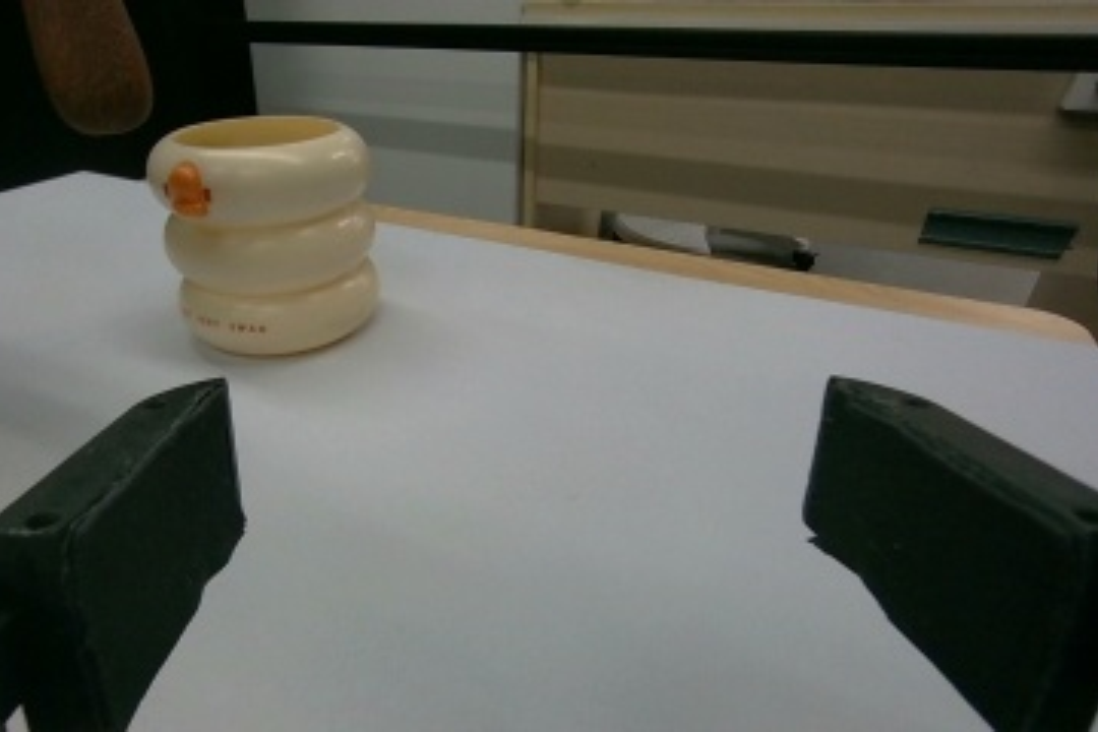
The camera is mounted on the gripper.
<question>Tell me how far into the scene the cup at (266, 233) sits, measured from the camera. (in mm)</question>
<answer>295</answer>
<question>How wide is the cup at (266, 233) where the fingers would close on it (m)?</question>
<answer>0.096</answer>
